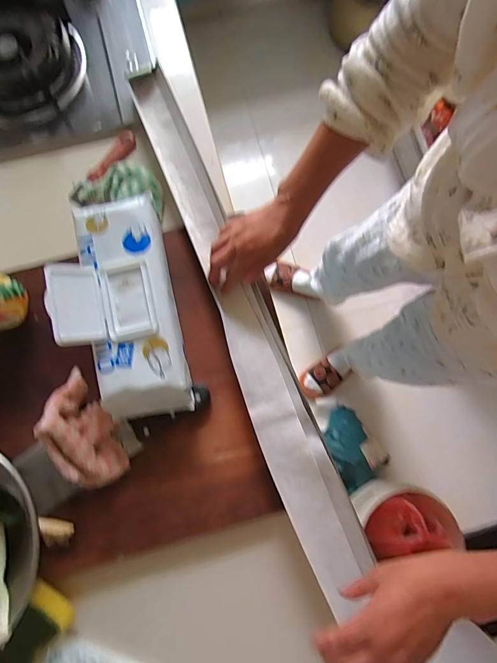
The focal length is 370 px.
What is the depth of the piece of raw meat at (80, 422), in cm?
48.3
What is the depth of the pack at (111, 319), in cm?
47.4
